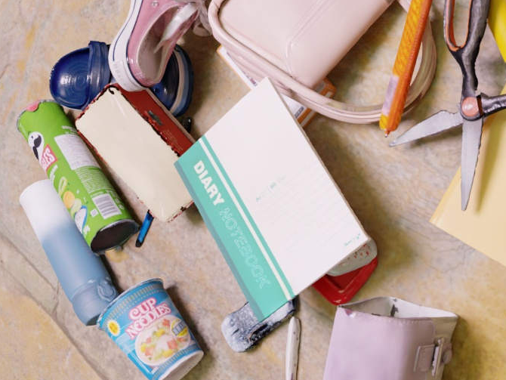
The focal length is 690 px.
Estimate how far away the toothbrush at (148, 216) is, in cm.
90.7
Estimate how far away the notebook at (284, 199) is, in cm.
71.2
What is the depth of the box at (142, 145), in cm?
83.6
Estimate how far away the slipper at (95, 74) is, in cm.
91.4
